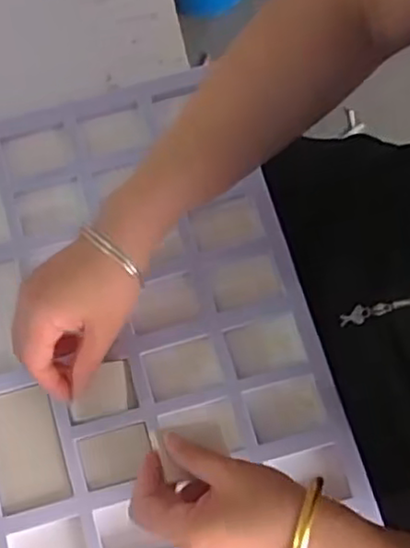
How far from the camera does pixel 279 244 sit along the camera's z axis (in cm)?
50.4

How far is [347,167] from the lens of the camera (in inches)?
24.43

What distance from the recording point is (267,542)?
0.38m

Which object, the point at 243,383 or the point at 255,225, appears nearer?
the point at 243,383

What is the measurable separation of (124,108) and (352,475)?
0.34 m

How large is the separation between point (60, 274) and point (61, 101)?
198 mm

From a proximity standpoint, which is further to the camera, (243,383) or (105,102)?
(105,102)

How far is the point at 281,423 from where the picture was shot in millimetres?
496

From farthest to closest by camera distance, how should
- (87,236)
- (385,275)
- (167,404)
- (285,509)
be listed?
(385,275) → (167,404) → (87,236) → (285,509)

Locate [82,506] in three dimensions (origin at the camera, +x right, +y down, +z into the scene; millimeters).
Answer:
(-89, 170, 462)

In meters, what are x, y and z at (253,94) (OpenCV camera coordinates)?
(0.028, -0.105, 0.406)

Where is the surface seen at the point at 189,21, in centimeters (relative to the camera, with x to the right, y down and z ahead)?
(-3.7, -51.7, 141.7)

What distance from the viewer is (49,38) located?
0.58 meters

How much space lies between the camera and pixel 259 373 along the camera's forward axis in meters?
0.51

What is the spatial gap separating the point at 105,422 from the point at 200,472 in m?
0.10

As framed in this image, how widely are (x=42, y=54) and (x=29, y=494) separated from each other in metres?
0.37

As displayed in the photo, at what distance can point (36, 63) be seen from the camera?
1.858 feet

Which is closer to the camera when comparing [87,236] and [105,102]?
[87,236]

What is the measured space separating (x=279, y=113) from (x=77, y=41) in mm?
248

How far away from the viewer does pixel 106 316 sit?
1.408 feet

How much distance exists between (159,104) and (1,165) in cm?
14.1

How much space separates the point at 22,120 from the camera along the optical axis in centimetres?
54.4

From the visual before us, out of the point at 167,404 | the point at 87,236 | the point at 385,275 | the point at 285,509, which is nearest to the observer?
the point at 285,509
